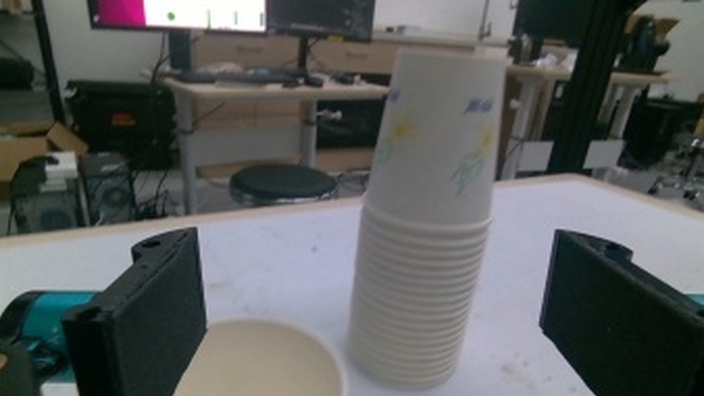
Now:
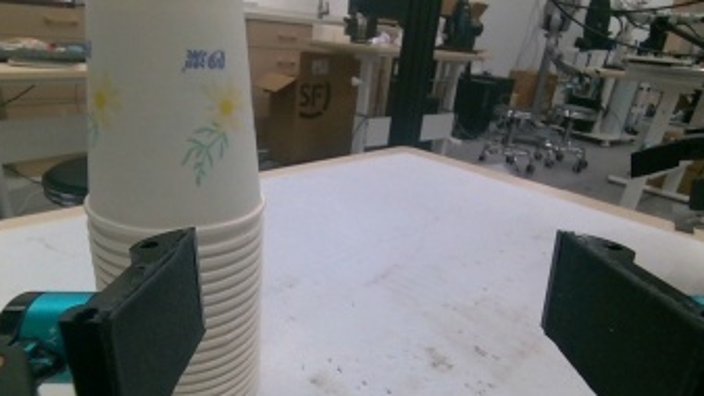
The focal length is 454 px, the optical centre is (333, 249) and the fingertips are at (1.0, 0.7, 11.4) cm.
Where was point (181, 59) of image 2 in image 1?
[465, 105]
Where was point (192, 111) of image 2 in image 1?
[464, 142]
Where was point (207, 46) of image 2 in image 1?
[483, 96]
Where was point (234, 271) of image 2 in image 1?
[466, 264]
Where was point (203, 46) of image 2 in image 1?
[480, 97]
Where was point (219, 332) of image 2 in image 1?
[446, 310]
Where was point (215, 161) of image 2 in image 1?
[473, 179]
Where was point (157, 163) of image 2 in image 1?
[432, 177]
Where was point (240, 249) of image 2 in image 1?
[474, 247]
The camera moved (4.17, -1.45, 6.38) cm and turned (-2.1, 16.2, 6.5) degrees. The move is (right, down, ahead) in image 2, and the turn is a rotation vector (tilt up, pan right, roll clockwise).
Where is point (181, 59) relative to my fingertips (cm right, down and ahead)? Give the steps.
Match in image 1: (465, 105)
Lens distortion: small
With the camera's turn undone = (465, 105) rotated by (2.1, -16.2, -6.5) degrees = (317, 85)
Disparity in x = 317 − 181 = 136 px
Pixels from centre = 317 − 333 = -16 px
Depth = (focal length × move right − pixels from centre × move ahead) ÷ disparity = (454 × 4.17 − (-16) × 6.38) ÷ 136 = (1893.18 − (-102.08)) ÷ 136 = 1995.26 ÷ 136 = 14.7 cm
Right of the camera = (x − centre x) × depth ÷ focal length = (181 − 333) × 14.7 ÷ 454 = -4.9 cm
Down from the camera = (y − centre y) × depth ÷ focal length = (59 − 249) × 14.7 ÷ 454 = -6.2 cm
From the fingertips = (right, down, depth) − fingertips = (-4.9, -6.2, 14.7) − (1.0, 0.7, 11.4) = (-5.9, -6.9, 3.3) cm
Between the fingers? no
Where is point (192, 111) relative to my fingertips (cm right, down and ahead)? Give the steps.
Match in image 1: (464, 142)
Lens distortion: small
With the camera's turn undone = (464, 142) rotated by (2.1, -16.2, -6.5) degrees = (320, 122)
Disparity in x = 320 − 192 = 128 px
Pixels from centre = 320 − 333 = -13 px
Depth = (focal length × move right − pixels from centre × move ahead) ÷ disparity = (454 × 4.17 − (-13) × 6.38) ÷ 128 = (1893.18 − (-82.94)) ÷ 128 = 1976.12 ÷ 128 = 15.4 cm
Right of the camera = (x − centre x) × depth ÷ focal length = (192 − 333) × 15.4 ÷ 454 = -4.8 cm
Down from the camera = (y − centre y) × depth ÷ focal length = (111 − 249) × 15.4 ÷ 454 = -4.7 cm
From the fingertips = (right, down, depth) − fingertips = (-4.8, -4.7, 15.4) − (1.0, 0.7, 11.4) = (-5.8, -5.4, 4.0) cm
Between the fingers? no
